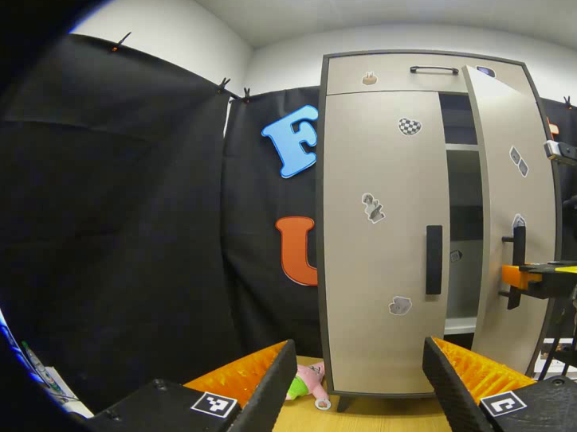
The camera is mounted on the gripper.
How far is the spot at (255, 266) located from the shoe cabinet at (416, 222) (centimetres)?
Around 82.5 centimetres
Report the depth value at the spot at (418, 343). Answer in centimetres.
Around 43.1 centimetres
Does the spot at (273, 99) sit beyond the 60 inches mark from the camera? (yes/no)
No
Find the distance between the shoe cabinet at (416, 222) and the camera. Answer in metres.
Around 0.447 metres
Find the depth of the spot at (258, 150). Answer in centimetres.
Around 116.6 centimetres
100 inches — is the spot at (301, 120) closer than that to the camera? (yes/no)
Yes
